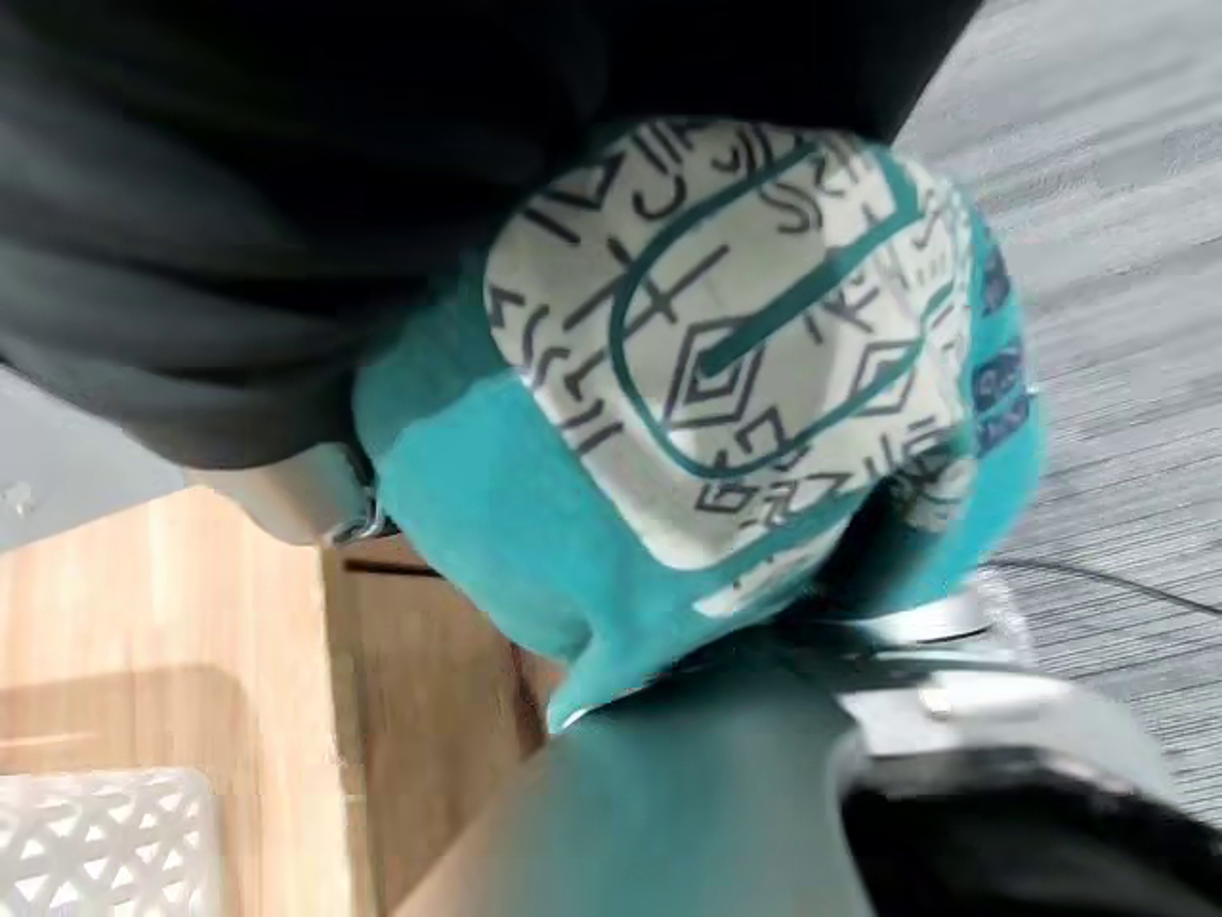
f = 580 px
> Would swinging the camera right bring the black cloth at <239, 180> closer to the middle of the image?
no
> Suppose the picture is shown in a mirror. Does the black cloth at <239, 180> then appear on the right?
yes
